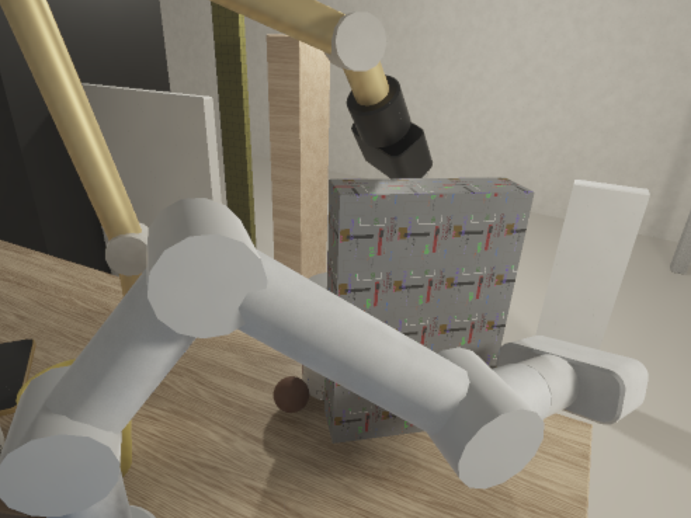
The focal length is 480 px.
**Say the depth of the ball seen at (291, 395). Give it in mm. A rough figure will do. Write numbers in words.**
Five hundred forty-two millimetres

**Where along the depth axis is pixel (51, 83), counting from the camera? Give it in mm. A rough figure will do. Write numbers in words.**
Five hundred forty-nine millimetres

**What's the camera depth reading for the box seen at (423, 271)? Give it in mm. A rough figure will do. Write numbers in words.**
Four hundred fifty-four millimetres

